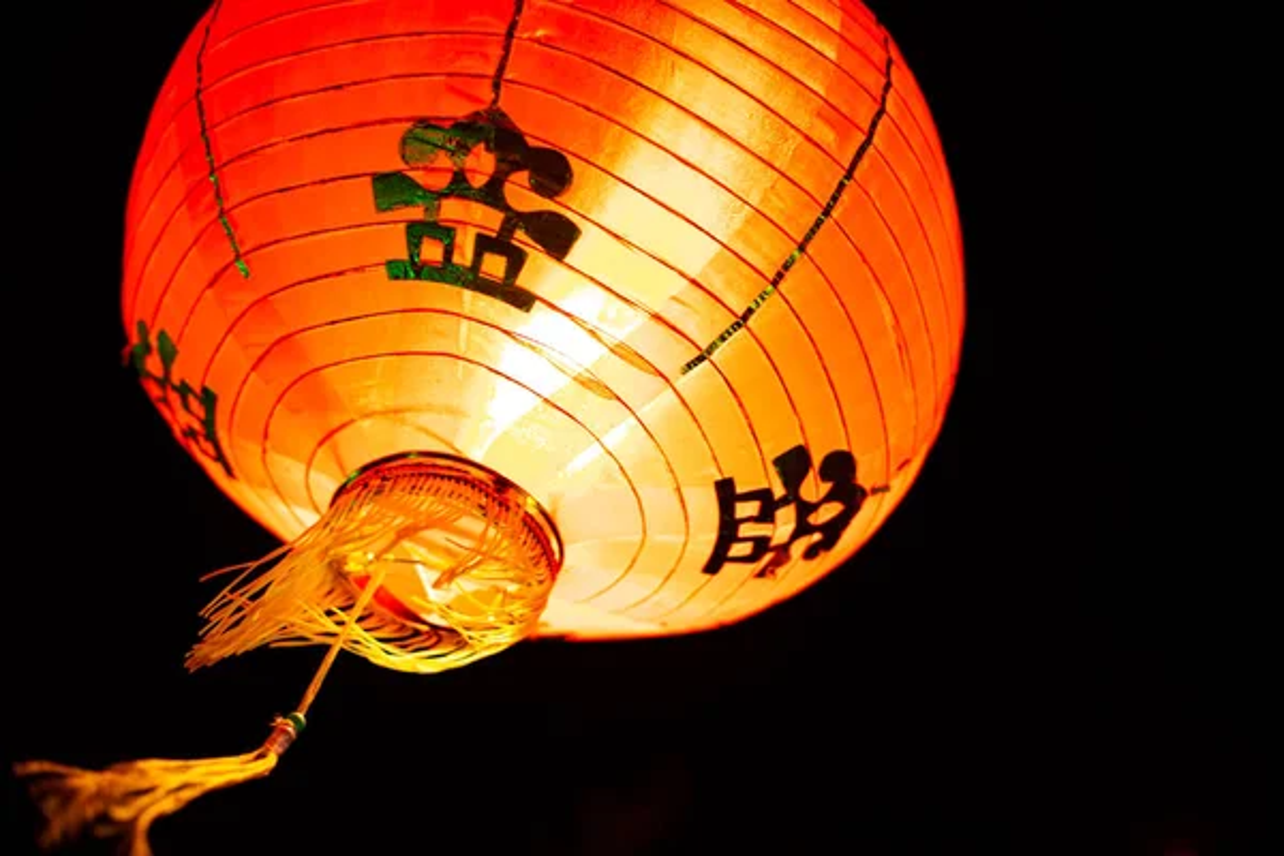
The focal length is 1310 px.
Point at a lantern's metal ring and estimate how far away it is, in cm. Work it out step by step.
Position in the image: (471, 478)
Edge pixels: (375, 459), (559, 533)
Size in the image = √((559 − 375)² + (533 − 459)²) = 198 px
Real size ≈ 6.8 cm
Depth = focal length × real size ÷ size in the image = 1310 × 6.8 ÷ 198 = 45.0 cm
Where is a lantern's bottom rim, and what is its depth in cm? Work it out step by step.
Position in the image: (448, 557)
Edge pixels: (364, 465), (525, 636)
Size in the image = √((525 − 364)² + (636 − 465)²) = 235 px
Real size ≈ 8.3 cm
Depth = focal length × real size ÷ size in the image = 1310 × 8.3 ÷ 235 = 46.3 cm
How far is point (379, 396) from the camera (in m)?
0.426
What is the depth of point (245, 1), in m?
0.431
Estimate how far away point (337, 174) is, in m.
0.400
